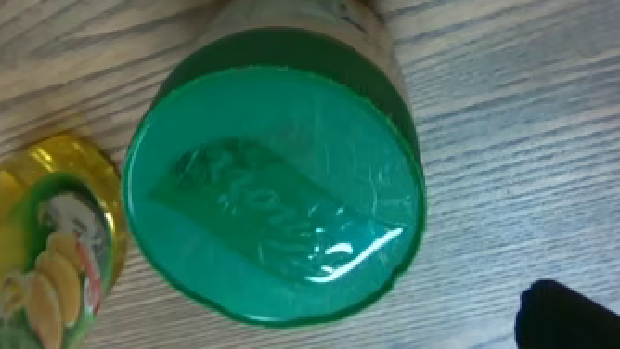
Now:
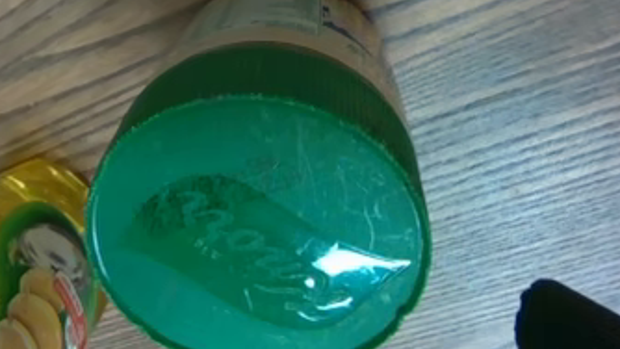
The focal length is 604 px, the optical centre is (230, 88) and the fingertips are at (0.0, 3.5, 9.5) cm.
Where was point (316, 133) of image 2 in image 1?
[332, 104]
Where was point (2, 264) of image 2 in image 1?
[31, 224]
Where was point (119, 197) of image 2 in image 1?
[155, 153]
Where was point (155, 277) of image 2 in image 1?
[180, 229]
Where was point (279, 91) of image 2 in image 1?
[302, 65]
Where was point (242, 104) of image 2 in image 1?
[269, 75]
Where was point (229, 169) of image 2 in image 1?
[254, 133]
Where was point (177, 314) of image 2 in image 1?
[196, 265]
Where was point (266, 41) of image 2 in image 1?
[290, 27]
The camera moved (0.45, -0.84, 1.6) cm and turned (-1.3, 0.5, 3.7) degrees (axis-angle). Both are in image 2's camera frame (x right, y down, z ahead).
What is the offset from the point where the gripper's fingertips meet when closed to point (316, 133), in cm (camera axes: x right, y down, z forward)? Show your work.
In image 1: (332, 104)
Lens distortion: small
With the camera's turn undone = (332, 104) rotated by (1.3, -0.5, -3.7) degrees = (327, 84)
Disparity in y = 84 - 133 = -49 px
Pixels from centre = 84 - 88 = -4 px
Depth = (focal length × move down - pixels from centre × move ahead) / disparity = (604 × (-0.84) - (-4) × 1.6) / (-49) = (-507.36 - (-6.4)) / (-49) = -500.96 / (-49) = 10.2 cm
Right of the camera = (x - centre x) × depth / focal length = (316 - 230) × 10.2 / 604 = 1.5 cm
Down from the camera = (y - centre y) × depth / focal length = (133 - 88) × 10.2 / 604 = 0.8 cm
Offset = (right, down, depth) - fingertips = (1.5, 0.8, 10.2) - (0.0, 3.5, 9.5) = (1.5, -2.7, 0.7) cm
Between the fingers? no
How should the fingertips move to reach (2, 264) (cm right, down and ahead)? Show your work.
In image 1: (31, 224)
Lens distortion: small
With the camera's turn undone = (31, 224) rotated by (1.3, -0.5, -3.7) degrees = (35, 223)
Disparity in y = 223 - 264 = -41 px
Pixels from centre = 223 - 88 = 135 px
Depth = (focal length × move down - pixels from centre × move ahead) / disparity = (604 × (-0.84) - 135 × 1.6) / (-41) = (-507.36 - 216) / (-41) = -723.36 / (-41) = 17.6 cm
Right of the camera = (x - centre x) × depth / focal length = (2 - 230) × 17.6 / 604 = -6.6 cm
Down from the camera = (y - centre y) × depth / focal length = (264 - 88) × 17.6 / 604 = 5.1 cm
Offset = (right, down, depth) - fingertips = (-6.6, 5.1, 17.6) - (0.0, 3.5, 9.5) = (-6.6, 1.6, 8.1) cm
Between the fingers? no
